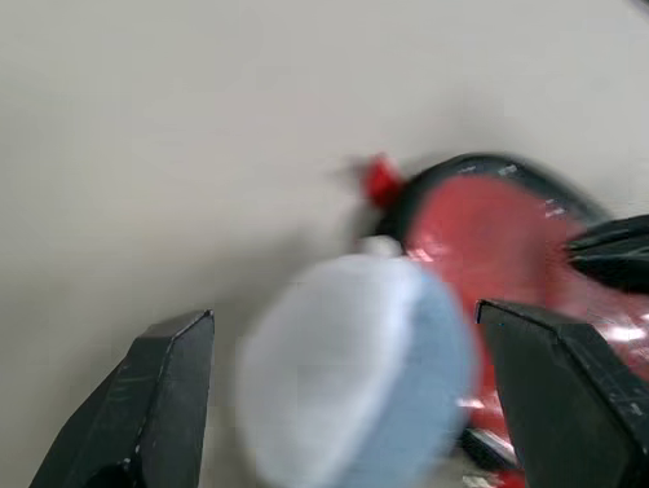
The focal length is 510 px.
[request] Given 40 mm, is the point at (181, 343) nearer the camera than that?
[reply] No
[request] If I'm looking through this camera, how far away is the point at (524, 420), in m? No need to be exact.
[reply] 0.09 m
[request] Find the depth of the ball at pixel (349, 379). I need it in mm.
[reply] 131 mm
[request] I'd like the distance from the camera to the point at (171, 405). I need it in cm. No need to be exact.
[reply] 7 cm
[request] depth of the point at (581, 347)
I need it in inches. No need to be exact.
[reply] 3 in
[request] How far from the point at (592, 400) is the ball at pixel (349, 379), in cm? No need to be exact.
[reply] 7 cm
